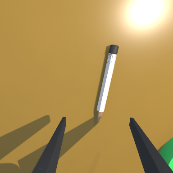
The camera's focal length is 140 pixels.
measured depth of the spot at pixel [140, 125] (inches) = 8.6
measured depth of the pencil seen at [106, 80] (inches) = 7.1
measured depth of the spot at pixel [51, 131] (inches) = 7.8
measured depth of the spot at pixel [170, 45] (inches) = 7.6
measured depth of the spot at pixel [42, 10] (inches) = 6.3
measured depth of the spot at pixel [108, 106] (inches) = 8.0
